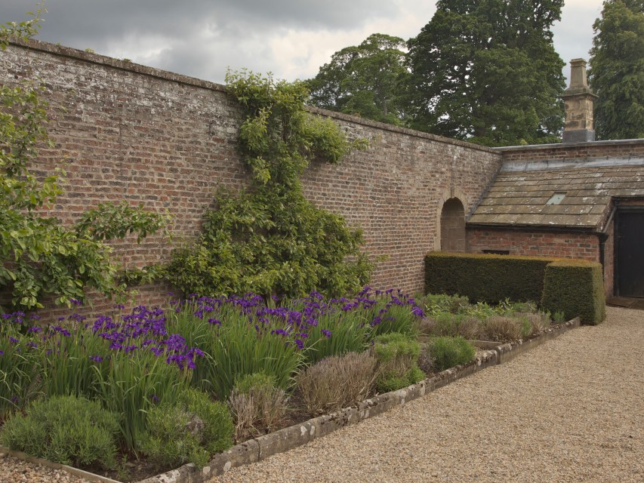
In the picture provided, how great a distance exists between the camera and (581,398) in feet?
19.4

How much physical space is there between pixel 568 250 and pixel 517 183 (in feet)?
8.99

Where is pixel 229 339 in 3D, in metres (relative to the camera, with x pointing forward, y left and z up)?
(4.93, 0.76, -0.80)

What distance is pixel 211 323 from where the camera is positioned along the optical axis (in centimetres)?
524

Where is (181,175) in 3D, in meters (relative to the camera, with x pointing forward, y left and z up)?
(7.75, 1.81, 0.85)

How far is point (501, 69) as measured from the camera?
76.7ft

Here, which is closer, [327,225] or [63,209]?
[63,209]

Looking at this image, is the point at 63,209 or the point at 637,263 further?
the point at 637,263

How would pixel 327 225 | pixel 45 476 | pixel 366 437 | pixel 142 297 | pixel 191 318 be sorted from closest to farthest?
pixel 45 476 < pixel 366 437 < pixel 191 318 < pixel 142 297 < pixel 327 225

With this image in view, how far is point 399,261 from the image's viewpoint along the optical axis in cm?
1227

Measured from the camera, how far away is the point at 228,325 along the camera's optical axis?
17.8 ft

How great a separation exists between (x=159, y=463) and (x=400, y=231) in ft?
29.6

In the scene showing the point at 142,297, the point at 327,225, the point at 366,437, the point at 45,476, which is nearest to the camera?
the point at 45,476

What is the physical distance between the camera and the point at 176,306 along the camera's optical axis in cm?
584

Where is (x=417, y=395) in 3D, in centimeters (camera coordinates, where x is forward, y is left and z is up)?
(584, -92, -149)

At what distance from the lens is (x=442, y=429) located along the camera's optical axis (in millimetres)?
4911

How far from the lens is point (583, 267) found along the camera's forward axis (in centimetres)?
1011

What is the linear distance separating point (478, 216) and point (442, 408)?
9489 millimetres

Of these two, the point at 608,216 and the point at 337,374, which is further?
the point at 608,216

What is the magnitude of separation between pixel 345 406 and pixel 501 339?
3892 millimetres

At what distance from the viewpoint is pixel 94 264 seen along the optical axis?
6.08m

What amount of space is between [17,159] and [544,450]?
17.4ft

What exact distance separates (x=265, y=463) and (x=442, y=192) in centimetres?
1018
